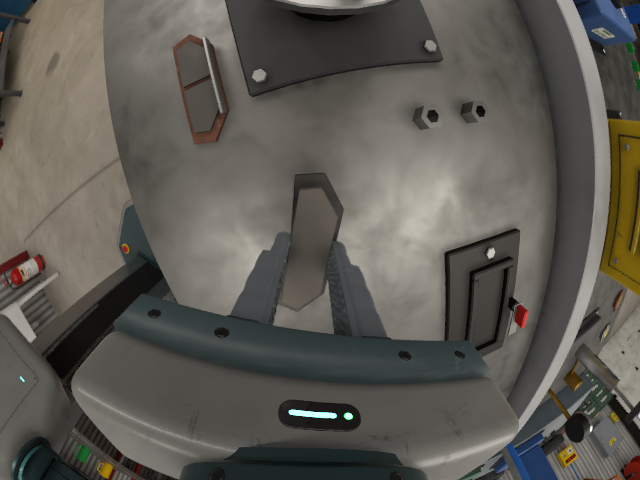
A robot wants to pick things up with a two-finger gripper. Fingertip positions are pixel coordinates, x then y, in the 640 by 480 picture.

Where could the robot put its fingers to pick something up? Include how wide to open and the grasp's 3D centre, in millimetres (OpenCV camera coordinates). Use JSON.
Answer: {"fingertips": [[465, 93], [476, 132]], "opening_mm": 44, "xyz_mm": [162, -136, 204]}

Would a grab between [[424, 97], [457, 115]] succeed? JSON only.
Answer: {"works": false, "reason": "slips"}

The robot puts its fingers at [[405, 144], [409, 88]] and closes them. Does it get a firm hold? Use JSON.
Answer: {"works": false, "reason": "slips"}

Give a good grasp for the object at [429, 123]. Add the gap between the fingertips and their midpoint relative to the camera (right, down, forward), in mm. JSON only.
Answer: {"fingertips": [[417, 97], [432, 139]], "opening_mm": 46, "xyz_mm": [104, -120, 208]}

